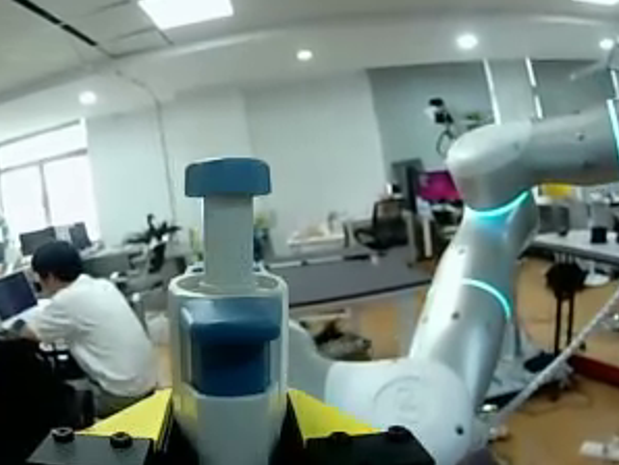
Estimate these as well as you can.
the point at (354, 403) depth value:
0.29m.
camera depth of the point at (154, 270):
2.42m.
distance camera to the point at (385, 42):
4.20m.
